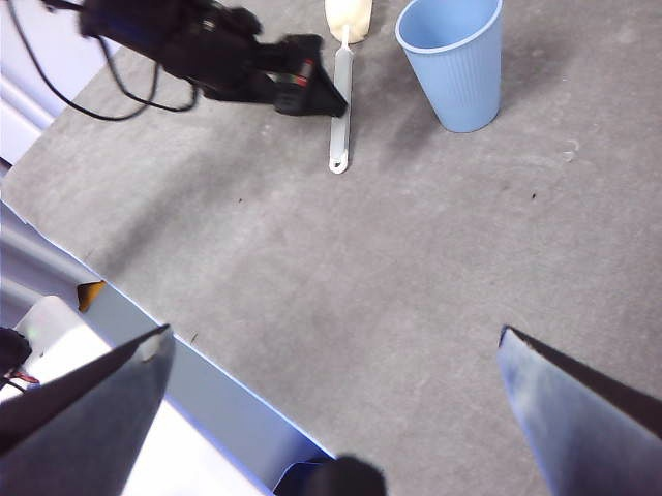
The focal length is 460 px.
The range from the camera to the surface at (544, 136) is 40.6 cm.
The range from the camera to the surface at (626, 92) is 39.6 cm.
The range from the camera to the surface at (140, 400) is 10.6 cm.
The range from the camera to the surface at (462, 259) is 38.0 cm.
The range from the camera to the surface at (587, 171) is 37.5 cm.
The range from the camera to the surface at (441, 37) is 41.6 cm.
